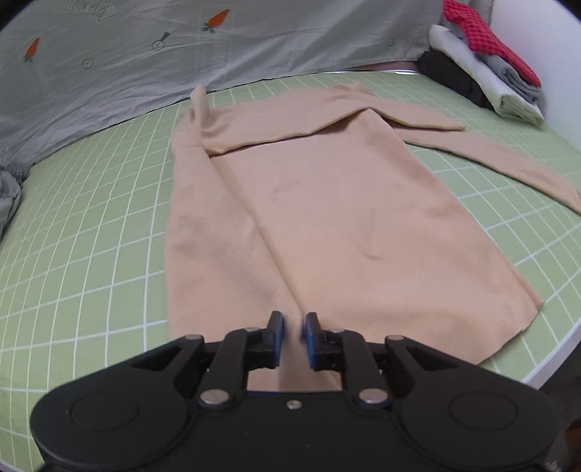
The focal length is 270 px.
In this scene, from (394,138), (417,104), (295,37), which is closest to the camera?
(394,138)

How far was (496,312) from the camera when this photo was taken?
15.3 cm

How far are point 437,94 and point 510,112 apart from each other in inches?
7.47

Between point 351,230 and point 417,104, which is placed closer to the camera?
point 351,230

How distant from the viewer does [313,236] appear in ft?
0.703

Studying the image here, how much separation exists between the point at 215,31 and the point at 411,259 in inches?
24.09

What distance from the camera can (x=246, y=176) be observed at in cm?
27.3

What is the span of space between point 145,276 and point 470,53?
2.419ft

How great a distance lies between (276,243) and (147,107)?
21.30 inches

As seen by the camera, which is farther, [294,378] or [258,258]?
[258,258]

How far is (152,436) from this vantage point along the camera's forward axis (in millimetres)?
39

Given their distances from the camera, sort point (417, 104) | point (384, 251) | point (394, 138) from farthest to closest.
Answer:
point (417, 104) > point (394, 138) > point (384, 251)

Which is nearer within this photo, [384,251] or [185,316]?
[185,316]

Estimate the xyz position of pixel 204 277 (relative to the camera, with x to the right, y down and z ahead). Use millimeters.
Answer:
(-60, 17, 167)

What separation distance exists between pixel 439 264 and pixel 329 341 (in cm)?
13.8

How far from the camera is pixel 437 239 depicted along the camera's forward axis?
0.684ft

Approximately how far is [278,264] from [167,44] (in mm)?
584

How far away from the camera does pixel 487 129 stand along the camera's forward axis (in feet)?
1.208

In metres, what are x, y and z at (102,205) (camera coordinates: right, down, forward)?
(-0.248, -0.059, 0.276)

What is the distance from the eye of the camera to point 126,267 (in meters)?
0.210

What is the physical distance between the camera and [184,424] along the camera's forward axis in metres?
0.044

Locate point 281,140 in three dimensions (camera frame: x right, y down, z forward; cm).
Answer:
(-2.0, -14.0, 32.2)

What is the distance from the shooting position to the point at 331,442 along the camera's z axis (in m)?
0.042
